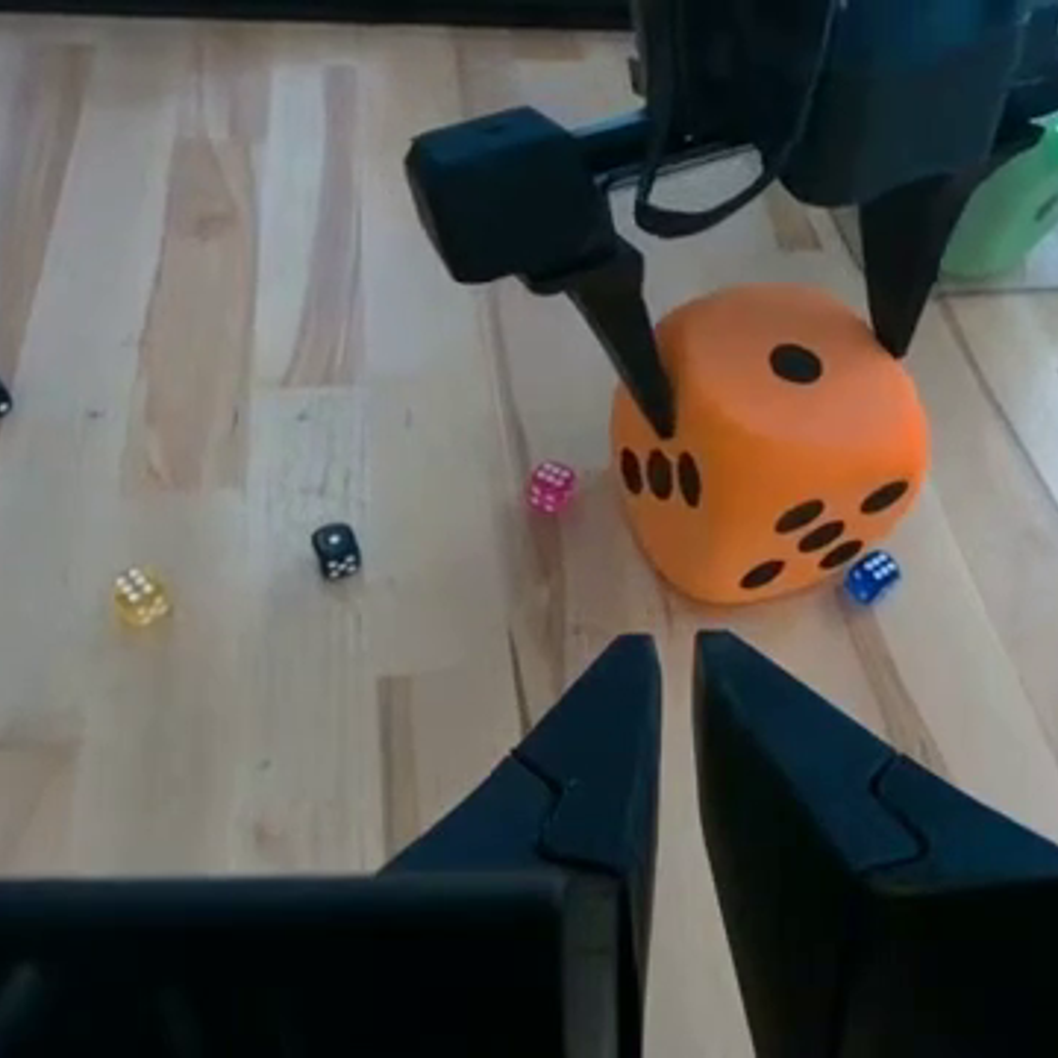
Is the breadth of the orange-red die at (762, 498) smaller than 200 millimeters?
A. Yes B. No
A
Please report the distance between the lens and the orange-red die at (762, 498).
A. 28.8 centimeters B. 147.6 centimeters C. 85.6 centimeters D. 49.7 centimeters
A
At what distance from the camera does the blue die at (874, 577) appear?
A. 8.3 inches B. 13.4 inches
B
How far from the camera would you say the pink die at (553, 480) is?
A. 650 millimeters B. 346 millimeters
B
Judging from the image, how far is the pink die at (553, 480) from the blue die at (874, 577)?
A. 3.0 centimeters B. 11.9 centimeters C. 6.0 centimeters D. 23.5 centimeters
B
